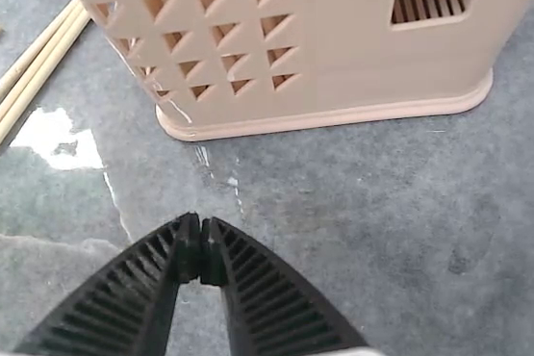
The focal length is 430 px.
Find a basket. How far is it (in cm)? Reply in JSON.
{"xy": [303, 41], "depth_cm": 14.0}
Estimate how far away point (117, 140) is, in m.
0.208
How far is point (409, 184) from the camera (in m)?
0.172
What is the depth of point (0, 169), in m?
0.213
